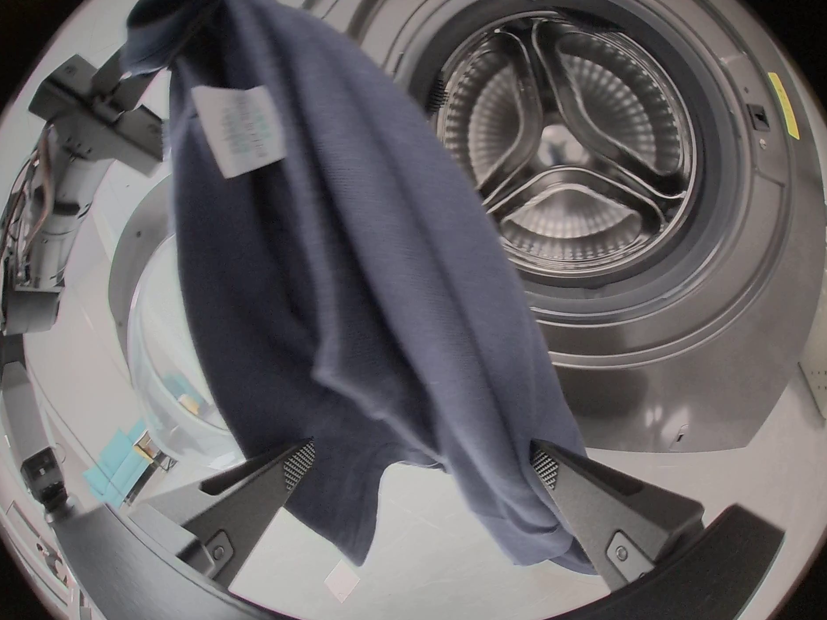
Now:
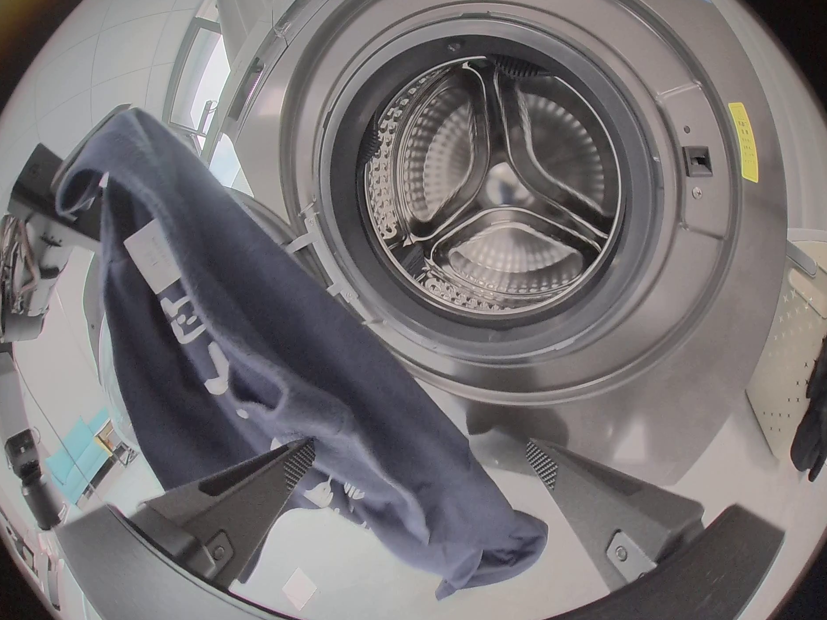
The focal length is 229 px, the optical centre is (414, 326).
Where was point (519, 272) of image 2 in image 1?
[577, 238]
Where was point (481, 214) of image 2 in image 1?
[538, 177]
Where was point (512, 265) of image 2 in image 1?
[568, 230]
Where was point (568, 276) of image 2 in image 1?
[624, 241]
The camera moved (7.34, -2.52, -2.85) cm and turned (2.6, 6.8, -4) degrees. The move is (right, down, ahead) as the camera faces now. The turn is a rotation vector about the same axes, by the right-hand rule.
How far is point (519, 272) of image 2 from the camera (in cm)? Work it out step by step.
Match in image 1: (577, 238)
Lens distortion: too large to triangulate
Estimated depth ≈ 45.3 cm
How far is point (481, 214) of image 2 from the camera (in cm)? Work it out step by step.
Match in image 1: (538, 177)
Lens distortion: too large to triangulate
Estimated depth ≈ 42.5 cm
